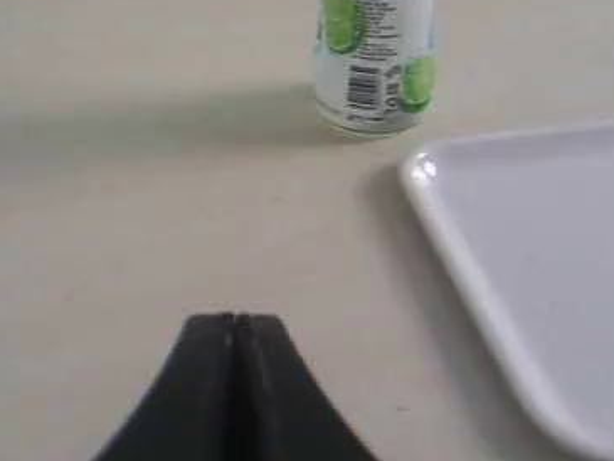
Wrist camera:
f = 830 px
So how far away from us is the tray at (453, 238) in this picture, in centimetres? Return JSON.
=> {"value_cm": 37.9}
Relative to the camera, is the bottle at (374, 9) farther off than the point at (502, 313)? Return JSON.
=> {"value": true}
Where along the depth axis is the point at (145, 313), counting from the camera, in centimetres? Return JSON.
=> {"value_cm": 35.2}
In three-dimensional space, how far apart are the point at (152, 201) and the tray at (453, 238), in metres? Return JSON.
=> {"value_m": 0.147}
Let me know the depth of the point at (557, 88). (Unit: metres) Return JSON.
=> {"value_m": 0.488}
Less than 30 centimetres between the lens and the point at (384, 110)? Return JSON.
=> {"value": false}
